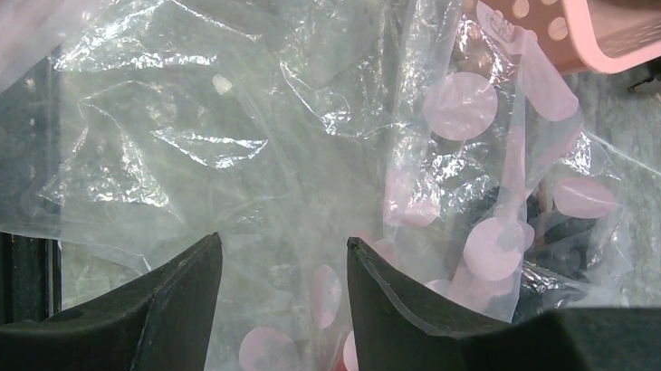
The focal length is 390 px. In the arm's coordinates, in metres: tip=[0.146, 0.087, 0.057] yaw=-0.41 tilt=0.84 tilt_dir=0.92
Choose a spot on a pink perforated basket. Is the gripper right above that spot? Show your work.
Pink perforated basket: at (602, 24)
Spot straight below the gripper: (258, 228)
Offset right in the image ≈ 0.223 m
Offset up in the image ≈ 0.125 m
Image right, in the arm's axes = (cos(yaw), sin(yaw)) = (cos(-0.41), sin(-0.41)) = (0.917, -0.399)
Image up, in the arm's axes = (-sin(yaw), cos(yaw)) = (0.399, 0.917)
Move = offset right × image right + offset up × image up = 0.223 × (0.917, -0.399) + 0.125 × (0.399, 0.917) = (0.254, 0.026) m
Goal = tip + move = (0.146, 0.087) + (0.254, 0.026) = (0.400, 0.113) m
Distance to move = √(0.254² + 0.026²) = 0.255 m
Lined up (within 0.02 m)? 0.255 ≥ 0.02, so no
